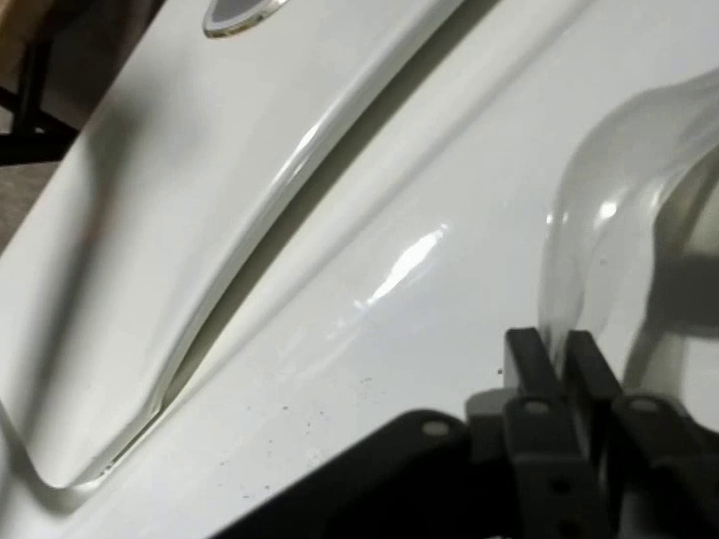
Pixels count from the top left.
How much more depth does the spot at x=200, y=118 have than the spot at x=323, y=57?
5 cm
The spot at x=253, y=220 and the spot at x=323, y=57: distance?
7 cm
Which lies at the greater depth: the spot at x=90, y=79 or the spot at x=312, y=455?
The spot at x=90, y=79
